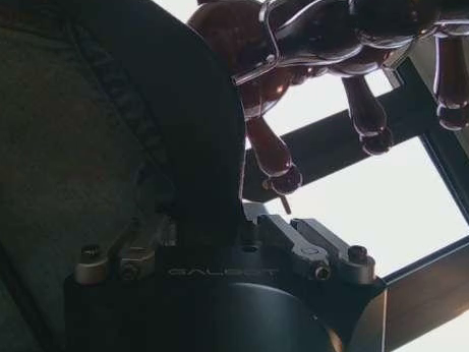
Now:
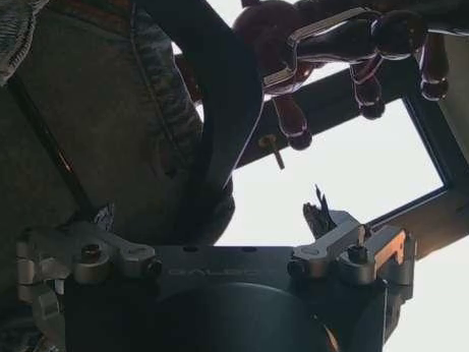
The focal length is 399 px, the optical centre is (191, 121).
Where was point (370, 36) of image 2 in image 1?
[351, 13]
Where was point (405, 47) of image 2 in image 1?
[401, 26]
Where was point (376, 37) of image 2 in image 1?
[360, 13]
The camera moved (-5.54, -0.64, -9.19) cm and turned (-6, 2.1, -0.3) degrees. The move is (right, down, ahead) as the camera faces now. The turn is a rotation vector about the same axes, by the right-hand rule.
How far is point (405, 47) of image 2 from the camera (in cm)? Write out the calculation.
Match in image 1: (401, 26)
Lens distortion: small
Corrected for the turn = (401, 26) rotated by (6, -2.1, 0.3) degrees = (389, -16)
Parallax in y = -16 - 47 = -63 px
Pixels from centre = -16 - 121 = -137 px
Depth = (focal length * move down - pixels from centre * move ahead) / parallax = (399 * (-0.64) - (-137) * (-9.19)) / (-63) = (-255.36 - 1259.03) / (-63) = -1514.39 / (-63) = 24.0 cm
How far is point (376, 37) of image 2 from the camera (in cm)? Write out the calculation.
Match in image 1: (360, 13)
Lens distortion: small
Corrected for the turn = (360, 13) rotated by (6, -2.1, 0.3) degrees = (349, -30)
Parallax in y = -30 - 37 = -67 px
Pixels from centre = -30 - 121 = -151 px
Depth = (focal length * move down - pixels from centre * move ahead) / parallax = (399 * (-0.64) - (-151) * (-9.19)) / (-67) = (-255.36 - 1387.69) / (-67) = -1643.05 / (-67) = 24.5 cm
